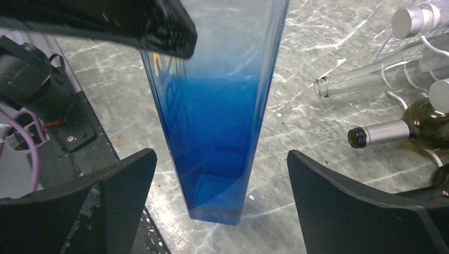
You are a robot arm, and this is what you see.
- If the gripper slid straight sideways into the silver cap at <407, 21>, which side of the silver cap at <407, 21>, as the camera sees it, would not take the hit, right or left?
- right
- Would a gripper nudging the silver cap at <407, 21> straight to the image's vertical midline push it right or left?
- left
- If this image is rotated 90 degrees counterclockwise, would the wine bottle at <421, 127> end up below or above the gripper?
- above
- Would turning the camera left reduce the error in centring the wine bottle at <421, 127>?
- no
